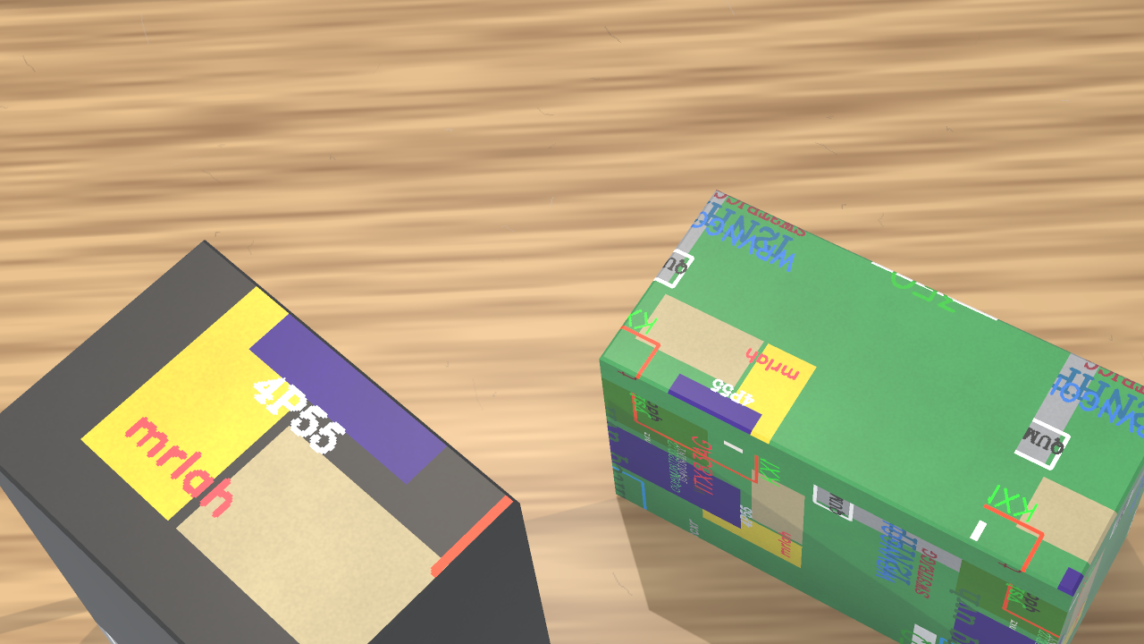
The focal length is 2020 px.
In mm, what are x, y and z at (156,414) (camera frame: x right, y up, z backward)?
(-80, -18, -390)

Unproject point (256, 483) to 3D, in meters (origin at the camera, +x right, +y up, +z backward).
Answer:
(-0.059, -0.030, -0.380)

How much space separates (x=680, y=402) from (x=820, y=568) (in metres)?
0.065

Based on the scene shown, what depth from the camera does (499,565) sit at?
15.16 inches

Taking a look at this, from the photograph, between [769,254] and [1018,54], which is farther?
[1018,54]

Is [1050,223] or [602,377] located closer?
[602,377]

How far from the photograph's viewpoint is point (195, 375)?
39.4cm

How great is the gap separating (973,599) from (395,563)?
6.67 inches

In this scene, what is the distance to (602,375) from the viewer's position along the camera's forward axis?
0.496 meters

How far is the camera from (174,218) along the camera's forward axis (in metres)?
0.612

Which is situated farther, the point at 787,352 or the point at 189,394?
the point at 787,352

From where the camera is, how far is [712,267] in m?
0.500

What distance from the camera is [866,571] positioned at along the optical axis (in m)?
0.501

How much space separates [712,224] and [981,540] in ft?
0.347

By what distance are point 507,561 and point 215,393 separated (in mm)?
65

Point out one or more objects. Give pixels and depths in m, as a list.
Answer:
- box (870, 436): 0.473 m

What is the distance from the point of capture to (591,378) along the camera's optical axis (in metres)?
0.573

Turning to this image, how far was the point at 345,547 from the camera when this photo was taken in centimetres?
37.2
